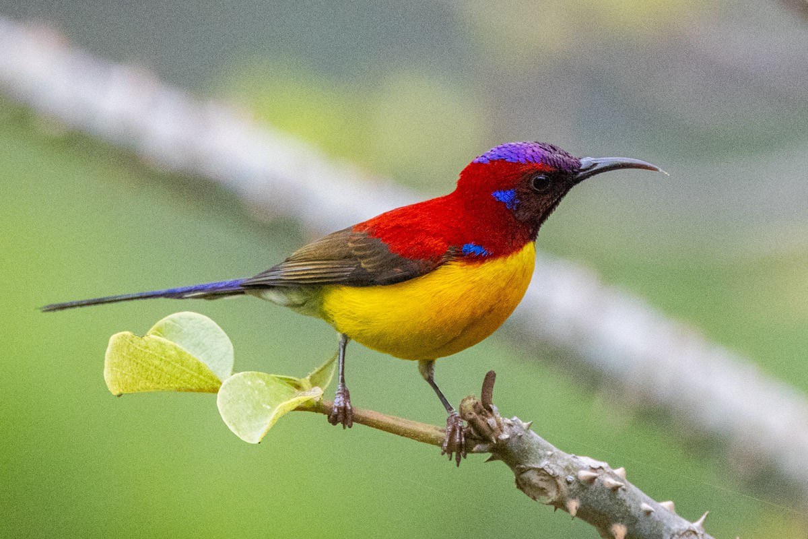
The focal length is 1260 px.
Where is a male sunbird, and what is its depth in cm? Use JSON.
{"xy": [421, 268], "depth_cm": 27.5}
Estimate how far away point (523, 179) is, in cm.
26.1
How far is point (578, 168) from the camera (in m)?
0.254
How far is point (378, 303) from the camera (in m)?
0.274
